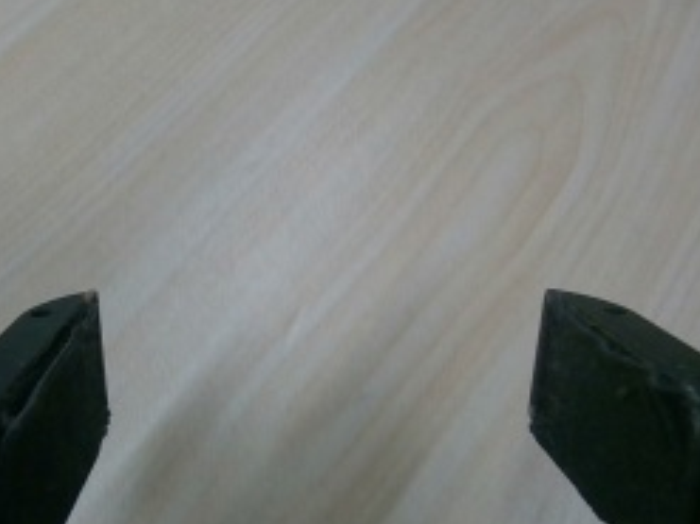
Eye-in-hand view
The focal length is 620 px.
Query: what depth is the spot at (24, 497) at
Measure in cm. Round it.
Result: 7 cm from the camera.
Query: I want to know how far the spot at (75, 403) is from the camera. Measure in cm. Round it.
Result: Maybe 8 cm.
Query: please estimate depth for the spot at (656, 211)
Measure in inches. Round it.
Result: Close to 6 in.
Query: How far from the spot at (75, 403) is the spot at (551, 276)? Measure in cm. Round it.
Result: Just about 11 cm.
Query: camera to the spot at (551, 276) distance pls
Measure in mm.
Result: About 151 mm from the camera.
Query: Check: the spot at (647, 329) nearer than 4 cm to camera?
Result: nope
